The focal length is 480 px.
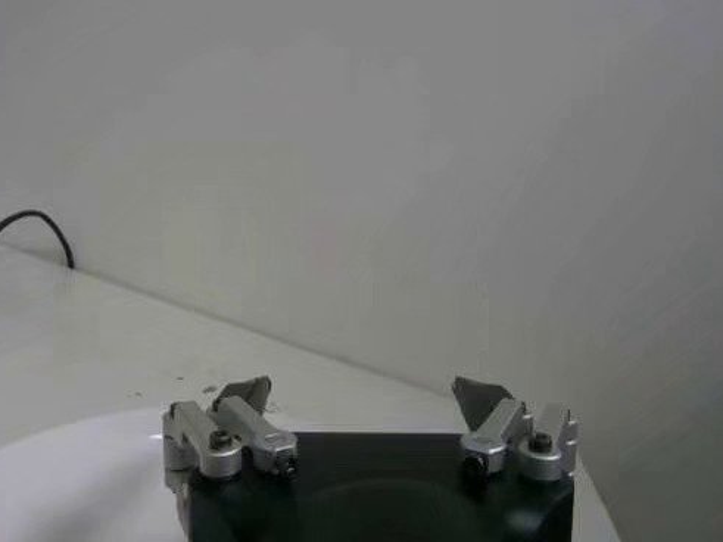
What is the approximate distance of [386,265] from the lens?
0.515 meters

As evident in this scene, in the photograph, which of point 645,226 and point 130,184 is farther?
point 130,184

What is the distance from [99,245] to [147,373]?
249 mm

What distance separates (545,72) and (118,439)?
45.9 cm

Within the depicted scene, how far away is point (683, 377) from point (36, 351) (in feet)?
1.976

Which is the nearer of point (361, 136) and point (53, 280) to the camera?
point (361, 136)

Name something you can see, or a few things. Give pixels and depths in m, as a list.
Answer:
- plate (41,466): 0.247 m

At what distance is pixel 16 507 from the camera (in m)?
0.225

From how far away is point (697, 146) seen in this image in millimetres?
445

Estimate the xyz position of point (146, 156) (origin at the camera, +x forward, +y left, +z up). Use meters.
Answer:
(0.544, 0.248, 0.131)

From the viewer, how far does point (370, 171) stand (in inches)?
19.63

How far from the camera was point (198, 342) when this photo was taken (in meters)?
0.489

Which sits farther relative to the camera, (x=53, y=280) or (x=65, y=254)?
(x=65, y=254)

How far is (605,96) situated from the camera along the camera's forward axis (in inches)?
17.69

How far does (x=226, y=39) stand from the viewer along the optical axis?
0.504m

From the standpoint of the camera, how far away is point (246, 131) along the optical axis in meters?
0.516

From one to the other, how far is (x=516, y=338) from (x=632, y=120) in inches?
9.14

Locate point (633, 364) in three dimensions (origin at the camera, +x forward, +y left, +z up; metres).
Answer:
(0.492, -0.273, -0.094)
